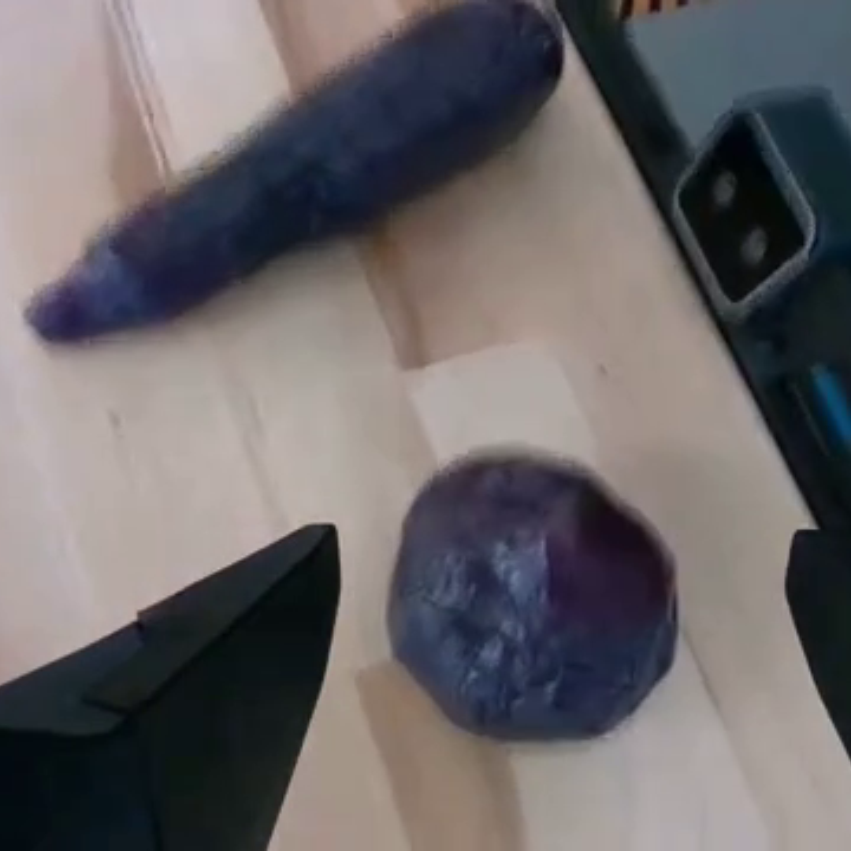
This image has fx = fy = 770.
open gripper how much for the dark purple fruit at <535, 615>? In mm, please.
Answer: 59
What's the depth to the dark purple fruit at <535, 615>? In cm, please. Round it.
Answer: 14
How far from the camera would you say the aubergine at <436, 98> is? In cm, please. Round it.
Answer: 20
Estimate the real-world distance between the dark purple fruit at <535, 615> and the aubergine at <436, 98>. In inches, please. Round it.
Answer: 5
